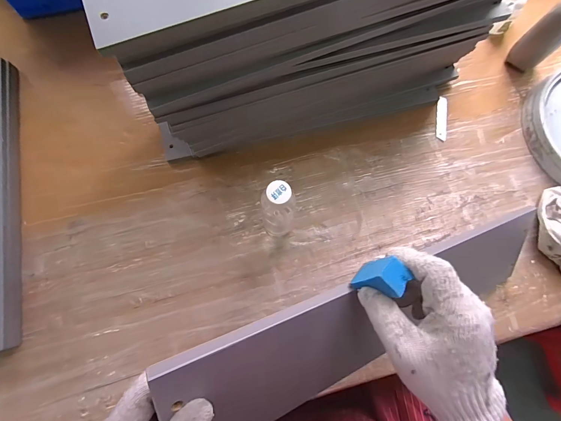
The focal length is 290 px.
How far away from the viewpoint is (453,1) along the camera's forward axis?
0.457 meters

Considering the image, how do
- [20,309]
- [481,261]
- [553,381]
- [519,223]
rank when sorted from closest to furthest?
[20,309] → [519,223] → [481,261] → [553,381]

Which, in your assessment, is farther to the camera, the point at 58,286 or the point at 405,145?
the point at 405,145

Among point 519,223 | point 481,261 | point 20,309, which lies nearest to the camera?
point 20,309

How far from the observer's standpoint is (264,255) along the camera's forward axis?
20.36 inches

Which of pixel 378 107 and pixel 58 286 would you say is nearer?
pixel 58 286

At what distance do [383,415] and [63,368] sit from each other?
55.1 centimetres

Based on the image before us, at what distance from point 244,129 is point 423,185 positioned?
1.182 feet

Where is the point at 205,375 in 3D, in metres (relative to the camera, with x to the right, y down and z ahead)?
(-0.065, 0.143, 0.250)

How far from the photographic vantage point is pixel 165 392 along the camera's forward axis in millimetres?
215

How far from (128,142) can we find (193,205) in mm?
196

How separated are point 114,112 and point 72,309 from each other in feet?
1.277

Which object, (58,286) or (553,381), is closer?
(58,286)

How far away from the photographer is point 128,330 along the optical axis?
0.487m

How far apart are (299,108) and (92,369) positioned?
58.8 centimetres

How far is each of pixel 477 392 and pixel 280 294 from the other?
1.051ft

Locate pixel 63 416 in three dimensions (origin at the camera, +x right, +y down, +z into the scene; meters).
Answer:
(-0.341, 0.323, 0.451)

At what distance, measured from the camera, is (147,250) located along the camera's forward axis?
20.50 inches

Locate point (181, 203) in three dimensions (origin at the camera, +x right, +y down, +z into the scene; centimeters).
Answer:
(-18.8, -1.4, 54.5)

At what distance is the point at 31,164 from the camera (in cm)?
54.1

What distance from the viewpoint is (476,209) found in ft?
1.791

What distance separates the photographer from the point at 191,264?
1.686 ft

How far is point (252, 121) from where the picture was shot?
551mm
